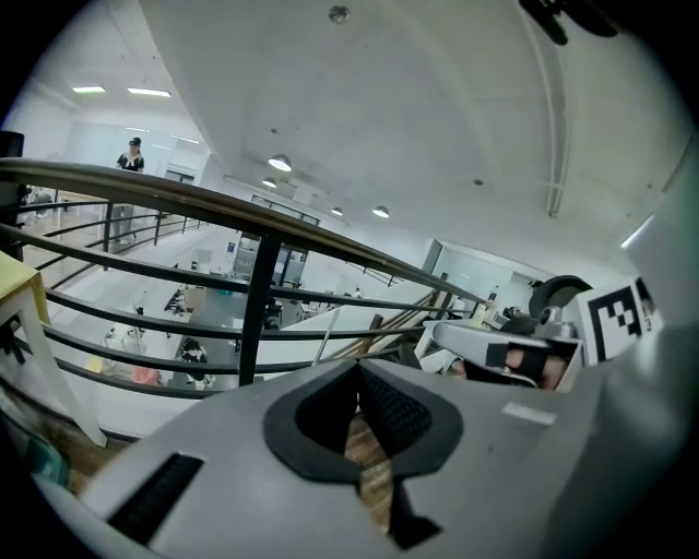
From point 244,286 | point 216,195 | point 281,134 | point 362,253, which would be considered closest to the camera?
point 216,195

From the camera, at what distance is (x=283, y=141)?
325.6 centimetres

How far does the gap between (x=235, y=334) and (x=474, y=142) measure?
3.52 m

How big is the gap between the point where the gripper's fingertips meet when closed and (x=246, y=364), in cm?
64.9

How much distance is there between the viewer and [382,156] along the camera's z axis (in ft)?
10.27

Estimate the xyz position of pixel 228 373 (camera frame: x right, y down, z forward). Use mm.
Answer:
(-486, 382, 512)

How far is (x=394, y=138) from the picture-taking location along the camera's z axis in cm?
251.1

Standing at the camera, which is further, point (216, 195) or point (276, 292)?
point (276, 292)

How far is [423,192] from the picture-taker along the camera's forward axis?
3.62m

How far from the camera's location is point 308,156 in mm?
3840

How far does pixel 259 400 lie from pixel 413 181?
4.39 metres

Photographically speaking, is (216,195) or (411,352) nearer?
(216,195)

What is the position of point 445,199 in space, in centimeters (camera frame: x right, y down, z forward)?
(222.8, -187.8, 342.1)

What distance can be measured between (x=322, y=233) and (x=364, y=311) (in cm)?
270.4

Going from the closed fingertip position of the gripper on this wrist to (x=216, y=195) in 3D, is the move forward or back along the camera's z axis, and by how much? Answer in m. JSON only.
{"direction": "forward", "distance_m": 0.208}

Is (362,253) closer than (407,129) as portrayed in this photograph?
Yes

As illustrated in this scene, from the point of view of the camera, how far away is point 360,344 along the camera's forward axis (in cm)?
326.3

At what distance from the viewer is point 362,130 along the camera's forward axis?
8.499ft

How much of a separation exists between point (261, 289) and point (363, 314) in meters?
2.72

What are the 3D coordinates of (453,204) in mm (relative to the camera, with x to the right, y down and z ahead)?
(2437, -1749, 3393)

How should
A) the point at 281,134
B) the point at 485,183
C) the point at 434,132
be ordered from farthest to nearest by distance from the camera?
the point at 281,134 > the point at 485,183 > the point at 434,132

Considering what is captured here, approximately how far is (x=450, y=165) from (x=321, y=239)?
11.202ft

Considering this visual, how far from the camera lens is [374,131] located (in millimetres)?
2532

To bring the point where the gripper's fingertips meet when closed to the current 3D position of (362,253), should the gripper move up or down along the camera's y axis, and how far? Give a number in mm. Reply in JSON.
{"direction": "up", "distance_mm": 145}

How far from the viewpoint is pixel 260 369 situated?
0.59m

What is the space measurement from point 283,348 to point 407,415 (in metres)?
2.69

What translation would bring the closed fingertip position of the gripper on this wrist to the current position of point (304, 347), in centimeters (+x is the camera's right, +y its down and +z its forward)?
(-74.1, 103.3, 229.0)
